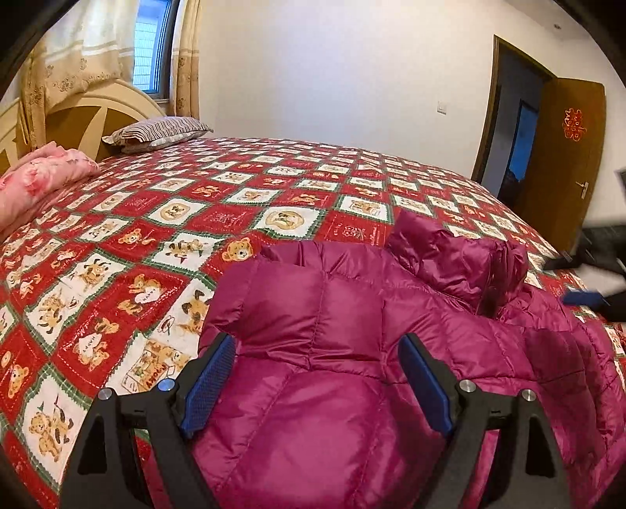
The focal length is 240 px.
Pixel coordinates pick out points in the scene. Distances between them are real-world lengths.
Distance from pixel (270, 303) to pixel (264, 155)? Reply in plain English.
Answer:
The distance of pixel (264, 155) from pixel (270, 303) is about 625 mm.
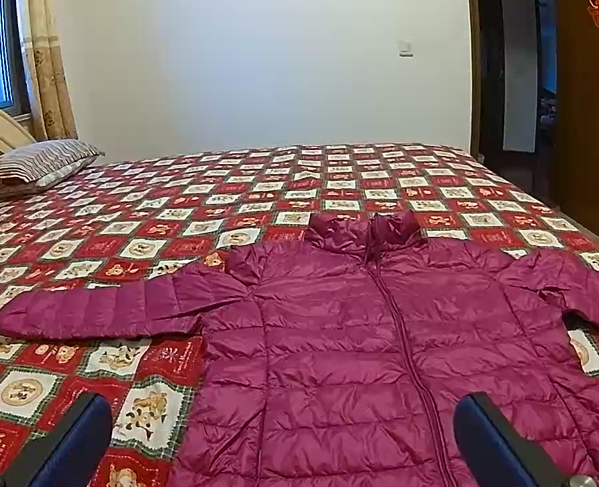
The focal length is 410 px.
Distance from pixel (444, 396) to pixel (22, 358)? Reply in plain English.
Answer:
The distance of pixel (22, 358) from pixel (444, 396) is about 481 mm.
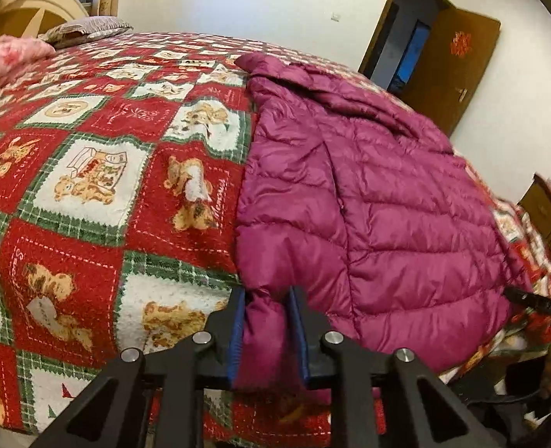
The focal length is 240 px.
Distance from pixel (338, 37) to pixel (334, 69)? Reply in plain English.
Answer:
The distance of pixel (334, 69) from pixel (338, 37) is about 1542 mm.
